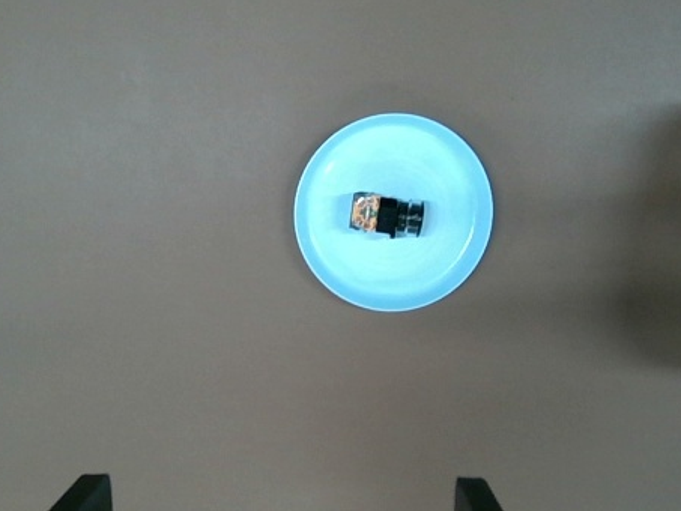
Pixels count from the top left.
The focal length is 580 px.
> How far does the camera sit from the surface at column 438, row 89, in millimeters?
Close to 552 mm.
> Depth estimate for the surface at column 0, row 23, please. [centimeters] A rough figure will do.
Close to 56 cm.
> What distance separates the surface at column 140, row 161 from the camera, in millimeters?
Approximately 572 mm.
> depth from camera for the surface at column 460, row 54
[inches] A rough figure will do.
Its depth is about 22 in.
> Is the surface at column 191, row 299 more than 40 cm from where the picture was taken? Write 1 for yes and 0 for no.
1
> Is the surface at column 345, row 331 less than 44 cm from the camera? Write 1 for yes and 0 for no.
0
